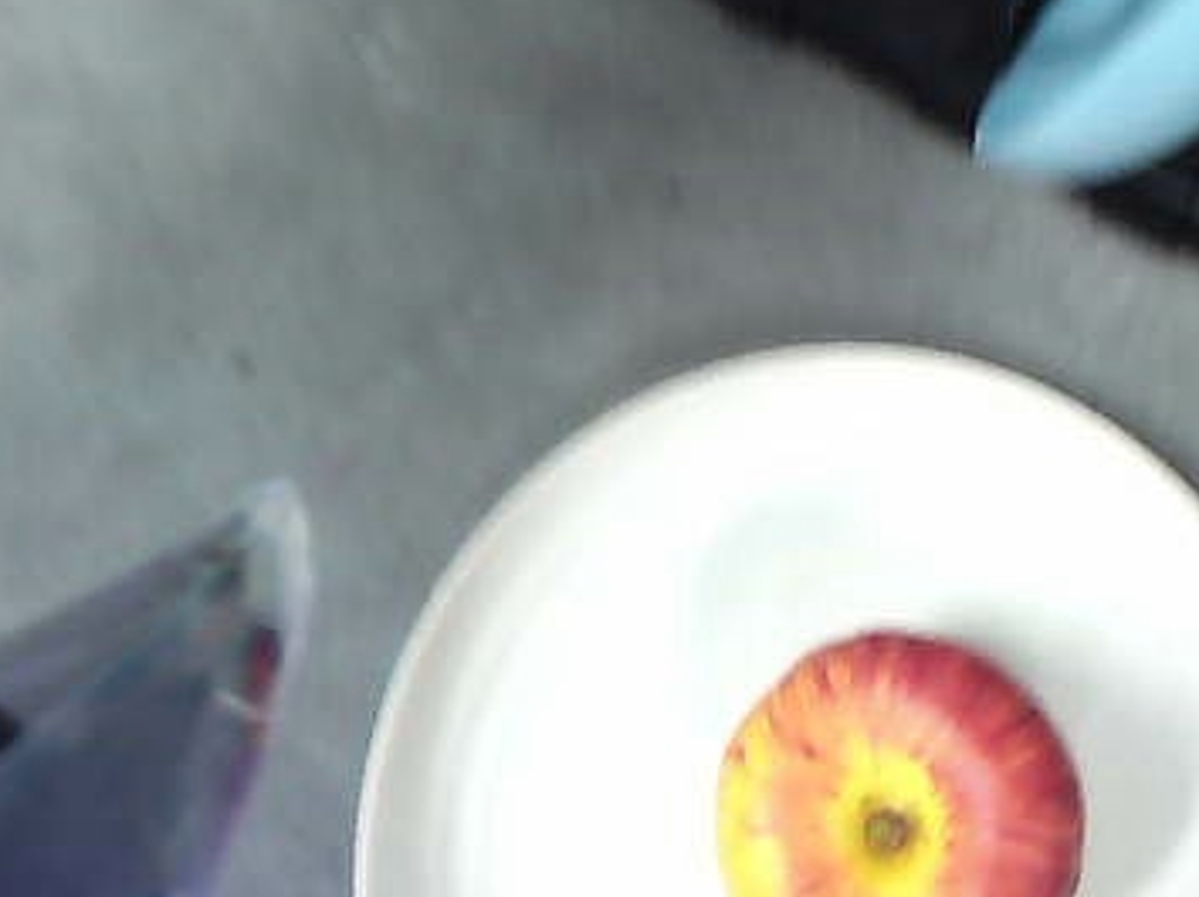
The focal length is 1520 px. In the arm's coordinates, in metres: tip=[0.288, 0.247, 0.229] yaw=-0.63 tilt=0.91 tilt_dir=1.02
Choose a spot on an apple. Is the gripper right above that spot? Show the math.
Apple: pixel (899, 810)
Going straight down, the gripper lands at: (870, 850)
Gap right in the picture ≈ 0.005 m
Gap up in the picture ≈ 0.006 m
Picture right, in the arm's axes = (cos(yaw), sin(yaw)) = (cos(-0.63), sin(-0.63)) = (0.808, -0.589)
Picture up, in the arm's axes = (-sin(yaw), cos(yaw)) = (0.589, 0.808)
Move = gap right × picture right + gap up × picture up = 0.005 × (0.808, -0.589) + 0.006 × (0.589, 0.808) = (0.008, 0.002) m
New position = tip + move = (0.288, 0.247) + (0.008, 0.002) = (0.296, 0.249) m
Length of the move = √(0.008² + 0.002²) = 0.008 m
Lined up (within 0.02 m)? 0.008 < 0.02, so yes
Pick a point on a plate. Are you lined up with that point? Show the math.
Plate: pixel (574, 763)
Going straight down, the gripper lands at: (870, 850)
Gap right in the picture ≈ -0.068 m
Gap up in the picture ≈ 0.027 m
Picture right, in the arm's axes = (cos(yaw), sin(yaw)) = (cos(-0.63), sin(-0.63)) = (0.808, -0.589)
Picture up, in the arm's axes = (-sin(yaw), cos(yaw)) = (0.589, 0.808)
Move = gap right × picture right + gap up × picture up = -0.068 × (0.808, -0.589) + 0.027 × (0.589, 0.808) = (-0.039, 0.062) m
New position = tip + move = (0.288, 0.247) + (-0.039, 0.062) = (0.249, 0.309) m
Length of the move = √((-0.039)² + 0.062²) = 0.073 m
Lined up (within 0.02 m)? 0.073 ≥ 0.02, so no
